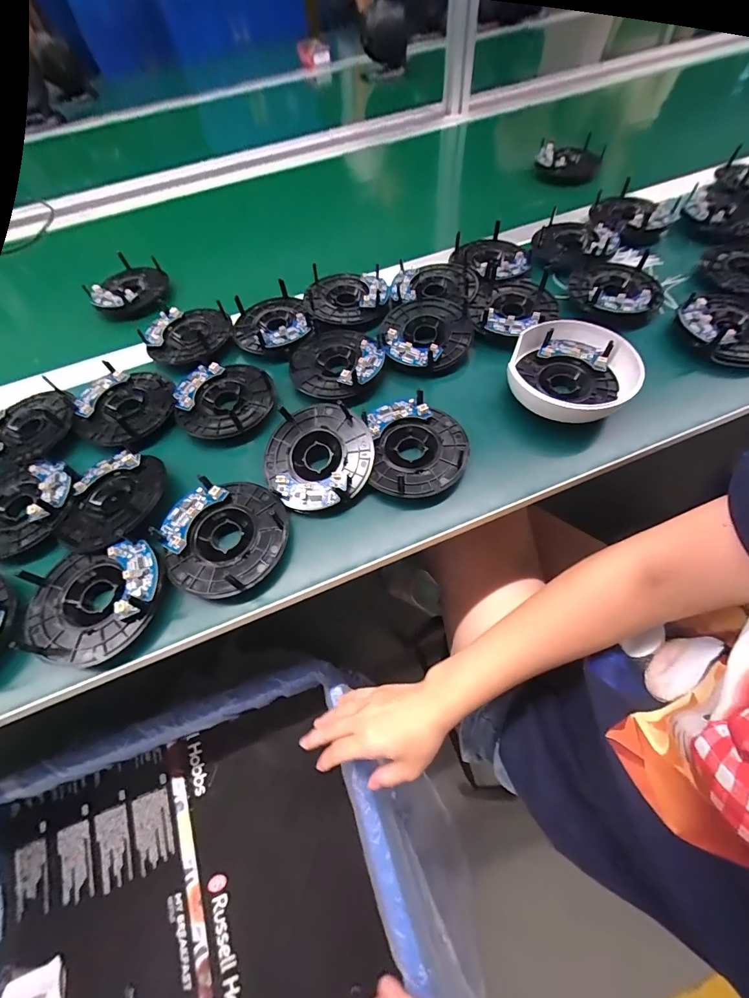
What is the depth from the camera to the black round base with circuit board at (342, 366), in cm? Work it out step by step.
Opposite edges: (288, 363), (385, 363)
True size across the line of sight ≈ 10.4 cm
Apparent size = 385 - 288 = 97 px
Focal length ≈ 380 px
Distance from the camera = focal length × true size / apparent size = 380 × 10.4 / 97 = 40.7 cm
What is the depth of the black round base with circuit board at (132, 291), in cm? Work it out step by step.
Opposite edges: (102, 315), (158, 263)
True size across the line of sight ≈ 10.4 cm
Apparent size = √((158 - 102)² + (315 - 263)²) = 76 px
Distance from the camera = focal length × true size / apparent size = 380 × 10.4 / 76 = 52.0 cm
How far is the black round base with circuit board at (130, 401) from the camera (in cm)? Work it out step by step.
Opposite edges: (74, 406), (174, 406)
True size across the line of sight ≈ 10.5 cm
Apparent size = 174 - 74 = 100 px
Distance from the camera = focal length × true size / apparent size = 380 × 10.5 / 100 = 39.9 cm
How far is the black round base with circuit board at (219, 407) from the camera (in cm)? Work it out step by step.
Opposite edges: (174, 402), (276, 402)
True size across the line of sight ≈ 10.5 cm
Apparent size = 276 - 174 = 102 px
Distance from the camera = focal length × true size / apparent size = 380 × 10.5 / 102 = 39.1 cm
